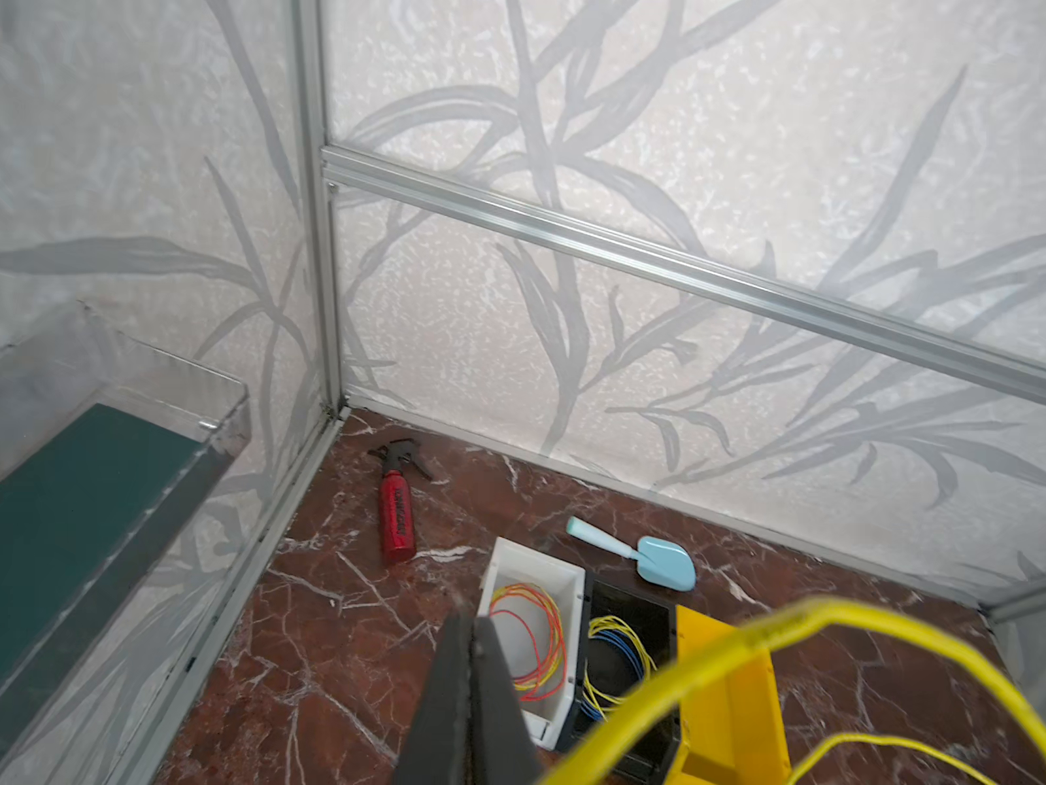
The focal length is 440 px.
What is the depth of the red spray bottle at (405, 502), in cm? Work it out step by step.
Actual span ≈ 17.9 cm
Edges: (398, 440), (412, 556)
Span in pixels = sqrt((412 - 398)^2 + (556 - 440)^2) = 117 px
Distance from the camera = focal length * actual span / span in pixels = 440 * 17.9 / 117 = 67.3 cm
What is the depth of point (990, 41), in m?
0.35
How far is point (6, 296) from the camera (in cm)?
25.7
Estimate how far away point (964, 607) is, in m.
0.74
